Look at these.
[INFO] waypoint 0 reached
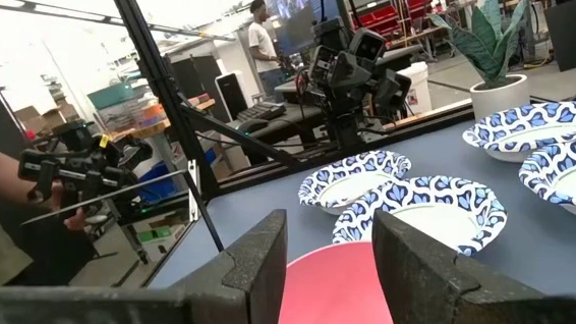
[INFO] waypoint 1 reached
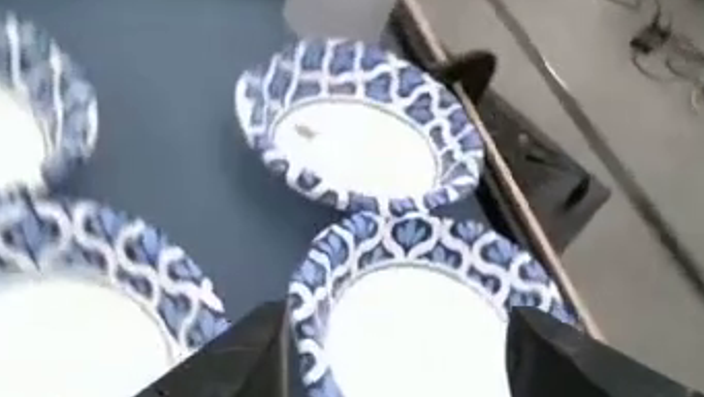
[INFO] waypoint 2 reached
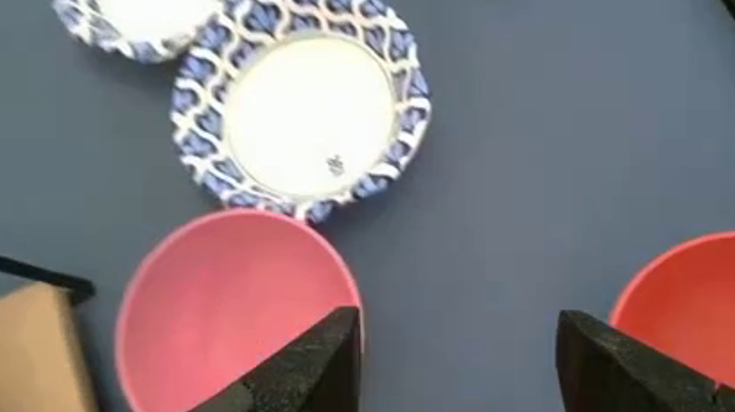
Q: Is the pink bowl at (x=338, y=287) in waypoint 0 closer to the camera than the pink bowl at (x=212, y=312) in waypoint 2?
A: yep
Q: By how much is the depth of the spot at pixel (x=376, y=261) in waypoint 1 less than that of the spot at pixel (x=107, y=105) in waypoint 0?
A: 2.13 m
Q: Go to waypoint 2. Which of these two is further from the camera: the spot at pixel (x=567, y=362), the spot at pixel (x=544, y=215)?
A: the spot at pixel (x=544, y=215)
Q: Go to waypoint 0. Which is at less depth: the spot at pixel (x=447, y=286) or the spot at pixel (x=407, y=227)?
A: the spot at pixel (x=447, y=286)
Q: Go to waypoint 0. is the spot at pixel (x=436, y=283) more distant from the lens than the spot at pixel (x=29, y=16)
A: nope
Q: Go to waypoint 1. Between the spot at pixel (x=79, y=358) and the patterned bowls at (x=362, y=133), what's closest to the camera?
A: the spot at pixel (x=79, y=358)
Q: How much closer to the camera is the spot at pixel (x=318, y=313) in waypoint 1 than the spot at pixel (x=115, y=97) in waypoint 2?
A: 0.11 m
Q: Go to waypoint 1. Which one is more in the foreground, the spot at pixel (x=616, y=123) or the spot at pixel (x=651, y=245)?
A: the spot at pixel (x=651, y=245)
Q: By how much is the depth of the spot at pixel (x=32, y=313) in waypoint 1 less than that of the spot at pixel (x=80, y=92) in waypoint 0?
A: 3.55 m
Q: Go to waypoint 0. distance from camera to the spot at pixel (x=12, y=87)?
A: 3.57 m
